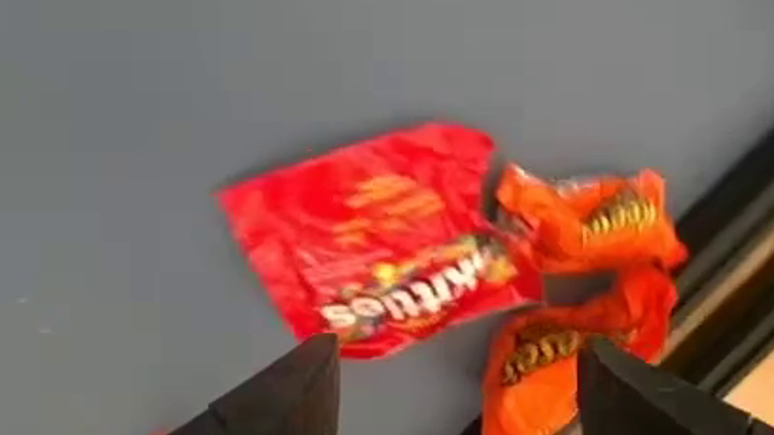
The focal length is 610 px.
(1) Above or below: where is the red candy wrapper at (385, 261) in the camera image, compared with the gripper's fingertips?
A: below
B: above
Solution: B
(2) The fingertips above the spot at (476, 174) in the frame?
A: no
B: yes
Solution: A
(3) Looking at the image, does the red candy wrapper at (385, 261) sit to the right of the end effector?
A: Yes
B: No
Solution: B
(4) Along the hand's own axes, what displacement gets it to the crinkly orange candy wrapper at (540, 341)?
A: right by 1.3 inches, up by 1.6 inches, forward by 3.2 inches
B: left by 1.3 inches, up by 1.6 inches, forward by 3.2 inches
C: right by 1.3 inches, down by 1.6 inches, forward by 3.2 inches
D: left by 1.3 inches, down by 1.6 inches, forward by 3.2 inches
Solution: C
